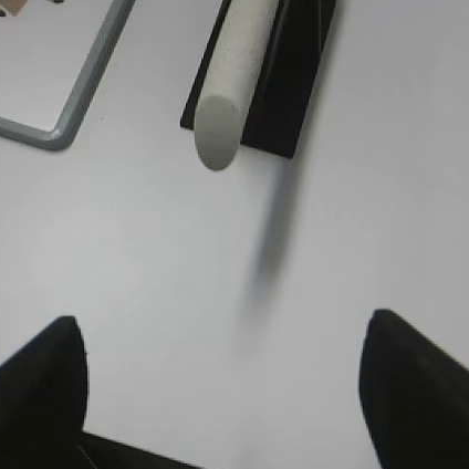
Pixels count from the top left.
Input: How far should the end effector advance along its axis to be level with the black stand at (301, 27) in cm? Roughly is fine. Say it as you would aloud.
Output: Twenty-seven centimetres
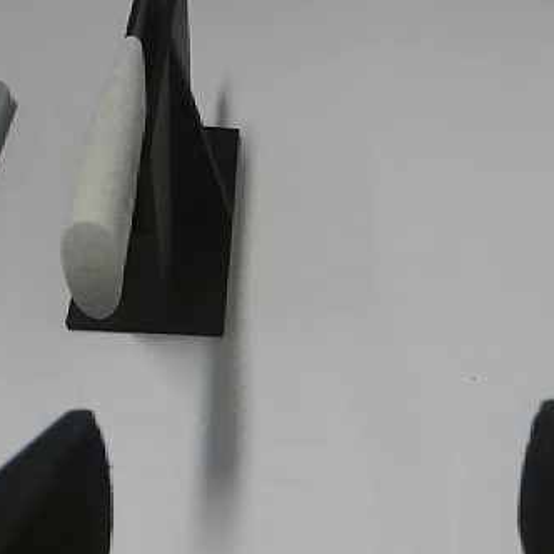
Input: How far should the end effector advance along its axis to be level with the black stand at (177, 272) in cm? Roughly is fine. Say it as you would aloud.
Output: Thirty centimetres
